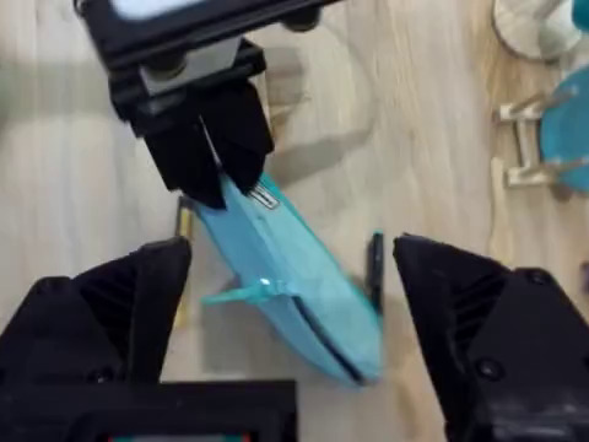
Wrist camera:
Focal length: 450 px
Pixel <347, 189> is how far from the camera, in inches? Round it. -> ~18in
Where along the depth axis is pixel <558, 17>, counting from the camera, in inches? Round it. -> ~19in
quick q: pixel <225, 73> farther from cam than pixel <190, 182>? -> no
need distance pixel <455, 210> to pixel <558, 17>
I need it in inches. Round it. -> ~10in
